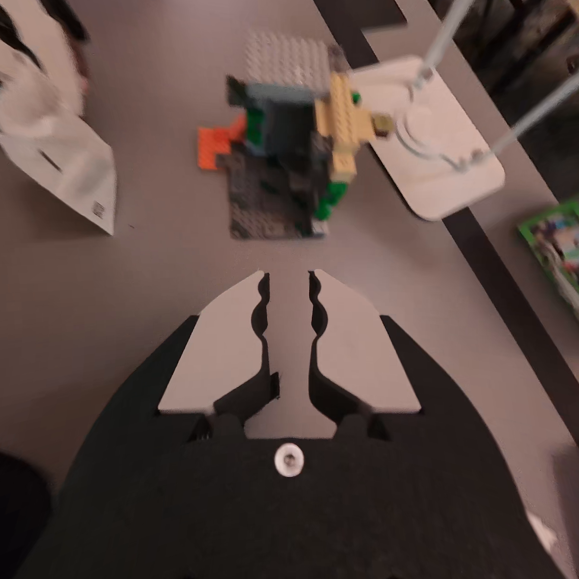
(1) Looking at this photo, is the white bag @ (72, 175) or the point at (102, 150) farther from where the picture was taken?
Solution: point at (102, 150)
